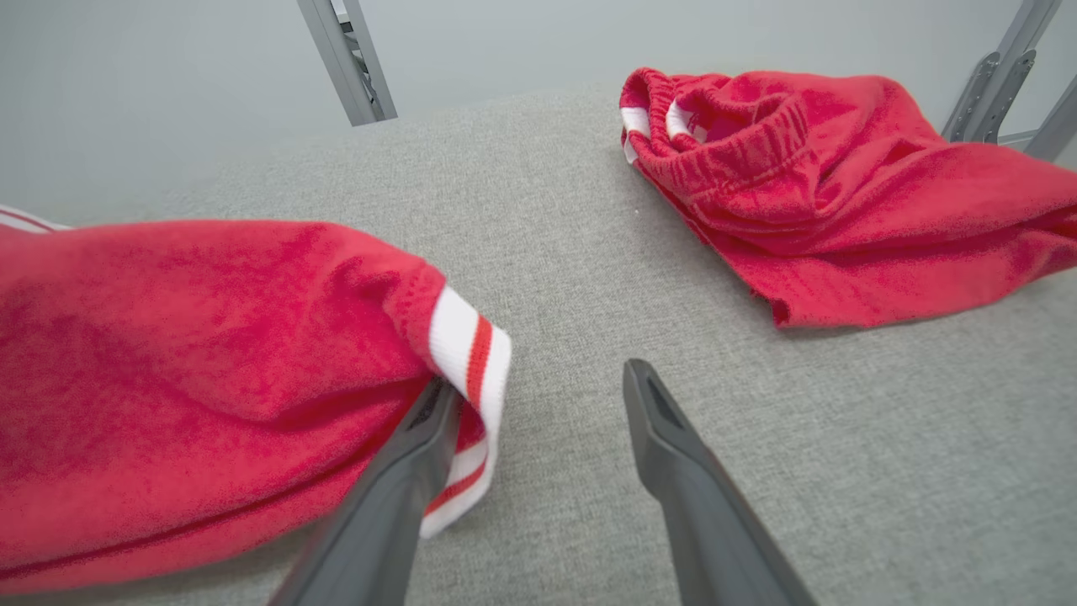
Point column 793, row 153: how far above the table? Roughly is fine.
46 millimeters.
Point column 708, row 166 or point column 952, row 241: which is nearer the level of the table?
Point column 952, row 241.
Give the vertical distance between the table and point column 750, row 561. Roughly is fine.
46 millimeters.
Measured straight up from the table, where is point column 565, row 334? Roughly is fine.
0 millimeters.
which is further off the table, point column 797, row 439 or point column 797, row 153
Point column 797, row 153.
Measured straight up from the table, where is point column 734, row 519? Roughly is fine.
43 millimeters.
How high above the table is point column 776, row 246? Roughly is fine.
18 millimeters.
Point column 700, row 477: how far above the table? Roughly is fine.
40 millimeters.
